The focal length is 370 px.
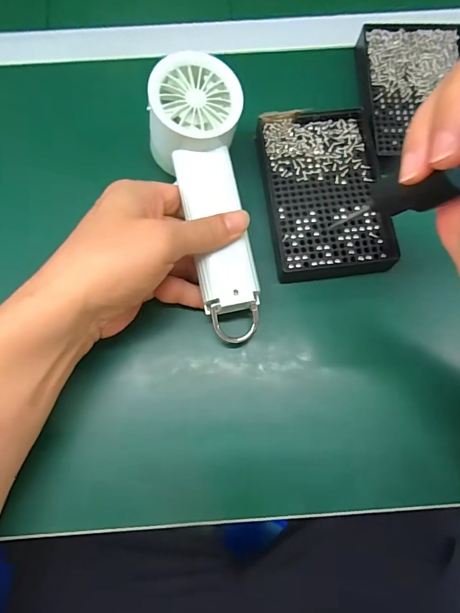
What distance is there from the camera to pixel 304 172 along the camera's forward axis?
300 millimetres

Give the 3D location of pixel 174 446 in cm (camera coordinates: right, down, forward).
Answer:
(-3.8, 9.7, 25.6)

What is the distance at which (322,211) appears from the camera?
0.959 feet

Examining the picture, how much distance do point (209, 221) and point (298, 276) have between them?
3.35 inches

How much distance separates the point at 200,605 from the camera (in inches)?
17.77

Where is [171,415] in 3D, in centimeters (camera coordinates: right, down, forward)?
(-4.1, 7.7, 26.3)

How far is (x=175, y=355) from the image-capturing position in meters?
0.278

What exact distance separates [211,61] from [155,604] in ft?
1.843

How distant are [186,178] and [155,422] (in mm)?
173

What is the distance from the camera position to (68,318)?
8.05 inches

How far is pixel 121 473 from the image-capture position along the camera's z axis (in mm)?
251

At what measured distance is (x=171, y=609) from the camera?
44.4 centimetres

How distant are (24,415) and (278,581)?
0.330m

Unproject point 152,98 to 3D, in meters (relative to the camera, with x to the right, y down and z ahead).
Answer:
(-0.051, -0.136, 0.243)

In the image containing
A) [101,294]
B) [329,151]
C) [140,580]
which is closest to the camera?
[101,294]

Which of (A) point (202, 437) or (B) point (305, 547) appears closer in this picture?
(A) point (202, 437)

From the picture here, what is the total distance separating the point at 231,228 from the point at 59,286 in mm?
110

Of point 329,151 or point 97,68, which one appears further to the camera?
point 97,68

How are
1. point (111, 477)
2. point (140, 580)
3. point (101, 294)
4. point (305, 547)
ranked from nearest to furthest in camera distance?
point (101, 294) → point (111, 477) → point (305, 547) → point (140, 580)

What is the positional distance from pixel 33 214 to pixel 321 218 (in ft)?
1.070

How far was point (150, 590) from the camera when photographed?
1.455ft

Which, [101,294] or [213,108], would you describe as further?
[213,108]

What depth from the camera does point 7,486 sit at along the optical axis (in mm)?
236
